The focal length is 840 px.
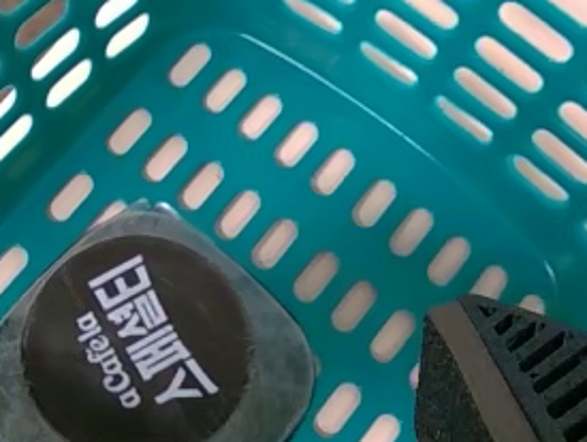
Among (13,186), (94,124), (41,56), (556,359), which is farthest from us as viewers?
(94,124)

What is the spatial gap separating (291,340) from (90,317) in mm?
56

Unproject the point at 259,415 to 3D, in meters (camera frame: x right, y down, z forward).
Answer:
(-0.007, 0.040, 0.169)

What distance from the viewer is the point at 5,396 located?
0.543ft

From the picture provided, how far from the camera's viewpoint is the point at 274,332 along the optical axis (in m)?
0.176

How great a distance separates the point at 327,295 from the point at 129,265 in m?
0.183

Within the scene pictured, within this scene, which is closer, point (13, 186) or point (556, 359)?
point (556, 359)

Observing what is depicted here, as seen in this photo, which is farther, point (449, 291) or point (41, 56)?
point (449, 291)

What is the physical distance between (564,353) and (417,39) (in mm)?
209

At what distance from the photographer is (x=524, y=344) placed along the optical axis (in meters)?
0.109

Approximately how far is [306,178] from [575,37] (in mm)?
112

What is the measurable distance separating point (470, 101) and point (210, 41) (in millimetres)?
106

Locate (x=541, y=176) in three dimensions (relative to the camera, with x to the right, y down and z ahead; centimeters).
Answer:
(8.7, -1.6, 30.7)

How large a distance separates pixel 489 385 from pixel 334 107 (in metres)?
0.244

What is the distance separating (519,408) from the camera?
97 mm

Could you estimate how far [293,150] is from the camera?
33.3 centimetres

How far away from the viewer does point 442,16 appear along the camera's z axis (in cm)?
28.2

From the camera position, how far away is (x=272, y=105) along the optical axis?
33.5 centimetres

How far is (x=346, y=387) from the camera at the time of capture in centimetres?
30.8

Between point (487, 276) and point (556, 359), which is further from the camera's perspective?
point (487, 276)

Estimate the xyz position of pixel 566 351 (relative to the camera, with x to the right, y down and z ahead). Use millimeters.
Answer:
(33, 16, 105)

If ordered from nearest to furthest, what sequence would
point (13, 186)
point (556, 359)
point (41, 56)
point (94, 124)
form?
point (556, 359), point (41, 56), point (13, 186), point (94, 124)

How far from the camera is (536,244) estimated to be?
1.074ft
